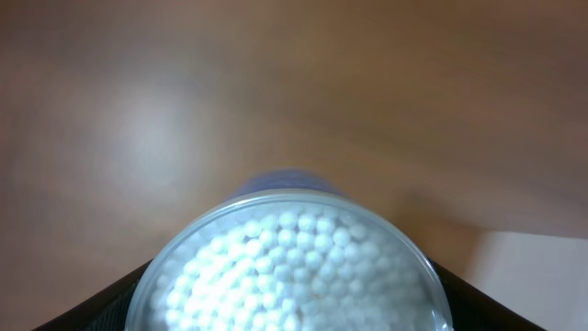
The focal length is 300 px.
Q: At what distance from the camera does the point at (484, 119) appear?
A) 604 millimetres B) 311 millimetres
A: B
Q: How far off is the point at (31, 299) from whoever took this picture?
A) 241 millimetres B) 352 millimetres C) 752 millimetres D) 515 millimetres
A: A
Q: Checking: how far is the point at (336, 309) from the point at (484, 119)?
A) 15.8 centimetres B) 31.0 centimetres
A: B
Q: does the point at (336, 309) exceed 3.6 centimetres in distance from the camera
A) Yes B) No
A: A
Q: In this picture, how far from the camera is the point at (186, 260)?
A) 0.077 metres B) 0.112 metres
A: A
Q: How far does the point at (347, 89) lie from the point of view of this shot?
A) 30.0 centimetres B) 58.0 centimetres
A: A
